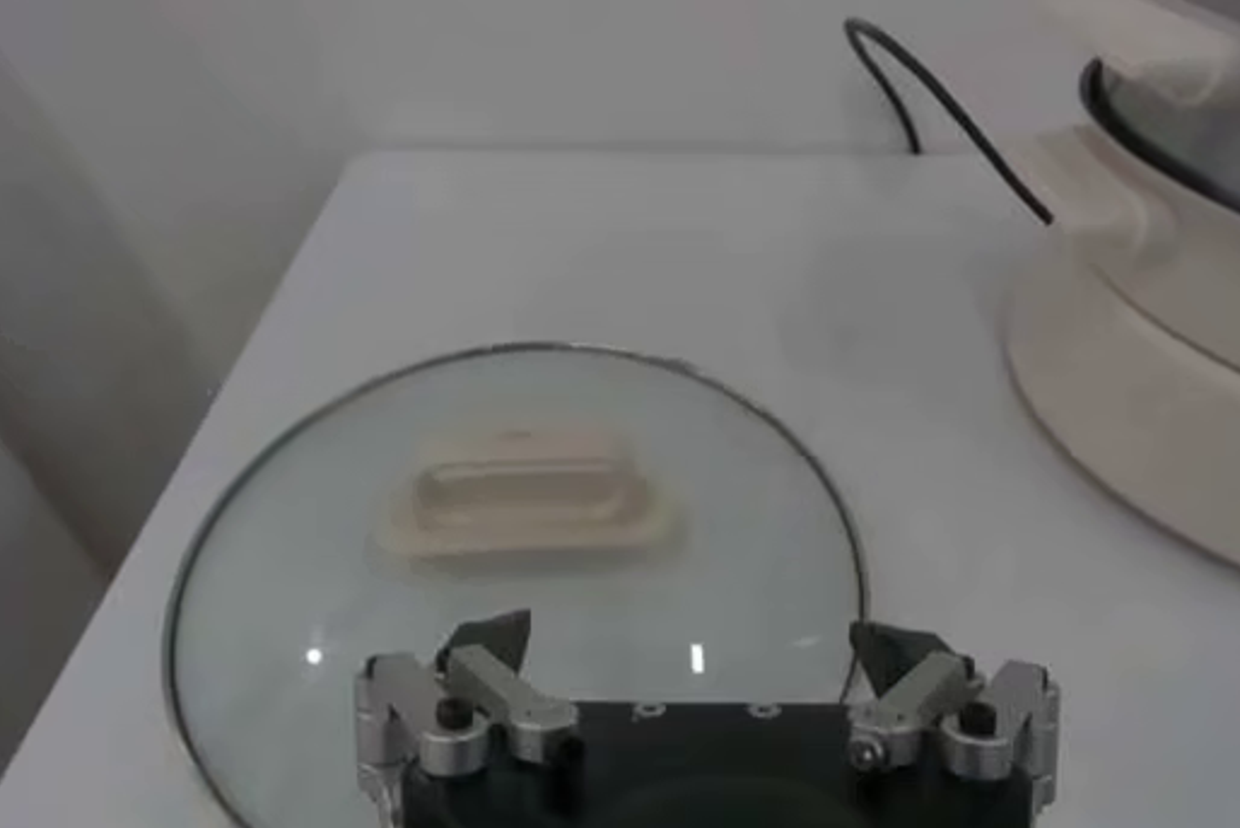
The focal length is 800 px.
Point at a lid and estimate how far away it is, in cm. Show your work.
Position in the image: (558, 481)
Edge pixels: (172, 708), (813, 459)
Size in pixels = sqrt((813 - 172)^2 + (708 - 459)^2) = 688 px
Real size: about 29.0 cm
Depth = focal length * real size / size in pixels = 800 * 29.0 / 688 = 33.7 cm
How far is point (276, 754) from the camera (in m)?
0.28
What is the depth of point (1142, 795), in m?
0.28
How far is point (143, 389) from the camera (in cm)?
77.2
